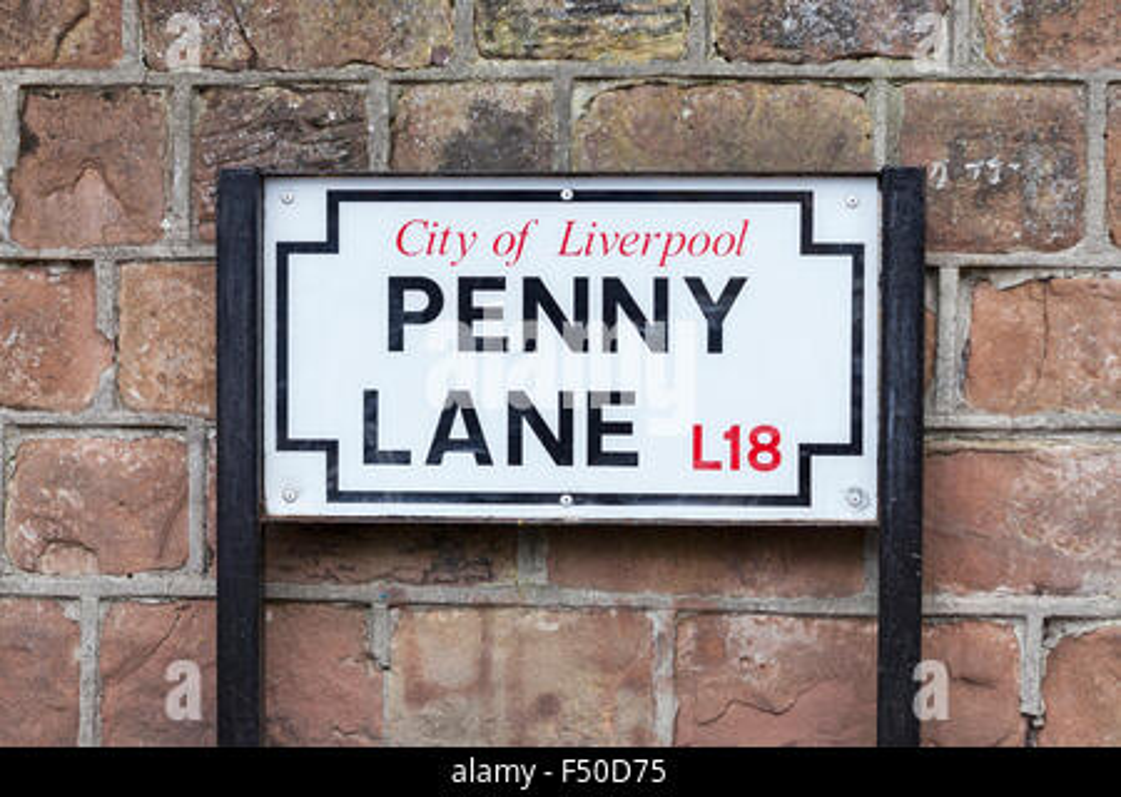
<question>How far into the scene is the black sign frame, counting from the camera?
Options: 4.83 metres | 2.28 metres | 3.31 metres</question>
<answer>2.28 metres</answer>
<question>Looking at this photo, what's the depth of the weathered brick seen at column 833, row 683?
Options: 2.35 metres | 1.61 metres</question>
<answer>2.35 metres</answer>
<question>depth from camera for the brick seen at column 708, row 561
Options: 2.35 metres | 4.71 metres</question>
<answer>2.35 metres</answer>
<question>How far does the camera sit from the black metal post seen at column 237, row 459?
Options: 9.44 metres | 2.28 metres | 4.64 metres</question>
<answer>2.28 metres</answer>
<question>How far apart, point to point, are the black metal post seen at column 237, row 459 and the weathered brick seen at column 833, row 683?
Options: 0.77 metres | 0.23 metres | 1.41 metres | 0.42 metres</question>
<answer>0.77 metres</answer>
